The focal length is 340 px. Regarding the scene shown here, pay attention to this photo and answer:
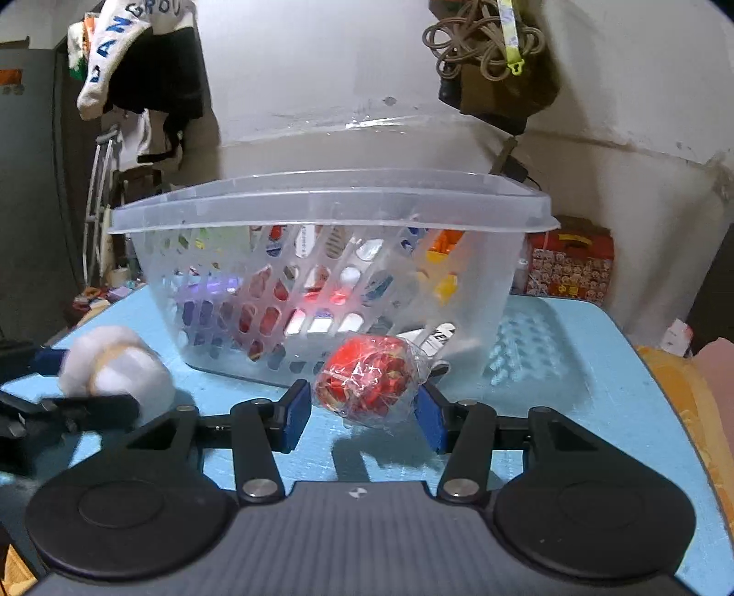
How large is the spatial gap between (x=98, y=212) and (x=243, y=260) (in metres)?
1.628

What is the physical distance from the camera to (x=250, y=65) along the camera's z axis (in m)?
0.901

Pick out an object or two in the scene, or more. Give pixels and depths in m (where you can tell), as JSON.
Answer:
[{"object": "plush toy", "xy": [115, 367], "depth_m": 0.143}, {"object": "clear plastic basket", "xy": [330, 275]}, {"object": "blue table", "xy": [574, 367], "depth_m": 0.225}, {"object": "red printed box", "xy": [571, 266], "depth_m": 0.835}]

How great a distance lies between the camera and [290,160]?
3.323ft

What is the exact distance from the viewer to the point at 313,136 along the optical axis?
3.148 feet

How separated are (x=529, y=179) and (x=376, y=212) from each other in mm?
868

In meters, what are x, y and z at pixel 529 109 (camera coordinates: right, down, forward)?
(0.362, -0.429, 0.596)

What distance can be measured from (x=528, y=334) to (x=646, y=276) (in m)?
0.919

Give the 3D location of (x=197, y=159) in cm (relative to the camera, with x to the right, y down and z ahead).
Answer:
(-63.6, -55.3, 110.3)

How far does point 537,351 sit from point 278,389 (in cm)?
20.0

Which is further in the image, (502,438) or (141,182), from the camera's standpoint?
(141,182)

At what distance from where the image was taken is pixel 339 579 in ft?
0.116

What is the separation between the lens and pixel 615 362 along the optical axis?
0.223 m

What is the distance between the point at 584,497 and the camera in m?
0.045

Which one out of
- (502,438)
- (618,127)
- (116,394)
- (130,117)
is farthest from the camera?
(130,117)

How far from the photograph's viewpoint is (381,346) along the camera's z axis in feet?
0.468

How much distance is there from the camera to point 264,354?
21.0 cm

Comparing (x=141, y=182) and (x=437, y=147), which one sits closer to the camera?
(x=437, y=147)
